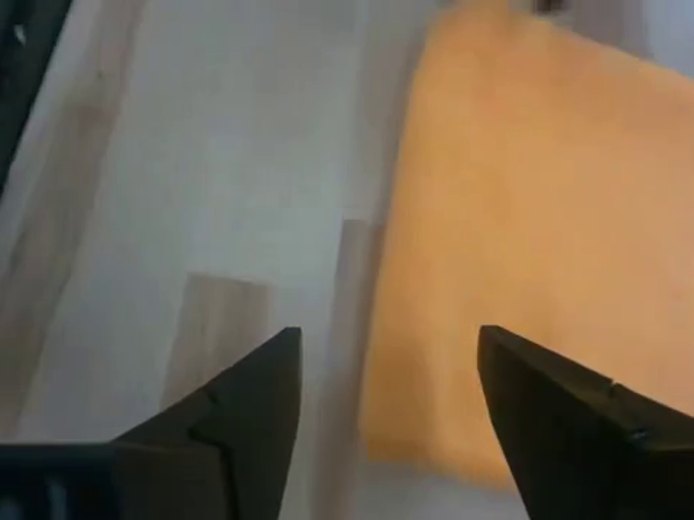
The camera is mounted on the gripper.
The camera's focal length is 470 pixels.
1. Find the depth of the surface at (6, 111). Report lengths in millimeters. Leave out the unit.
135
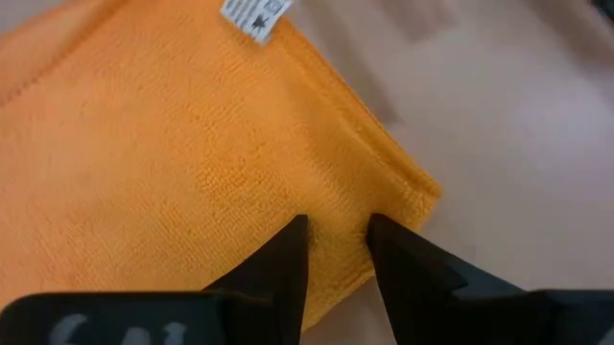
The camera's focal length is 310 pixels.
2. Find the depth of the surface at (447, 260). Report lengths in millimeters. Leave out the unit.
70
